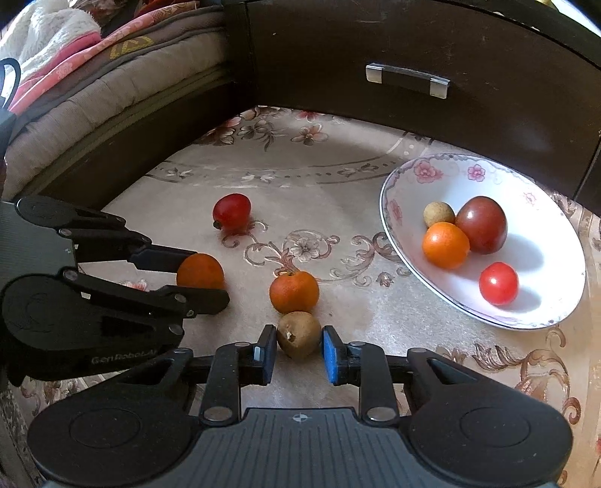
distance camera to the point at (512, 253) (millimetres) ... 183
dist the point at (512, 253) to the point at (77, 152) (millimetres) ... 485
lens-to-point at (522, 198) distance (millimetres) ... 199
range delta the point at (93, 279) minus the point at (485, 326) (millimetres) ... -53
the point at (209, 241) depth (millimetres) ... 232
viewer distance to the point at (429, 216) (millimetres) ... 196
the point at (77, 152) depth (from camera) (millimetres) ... 248
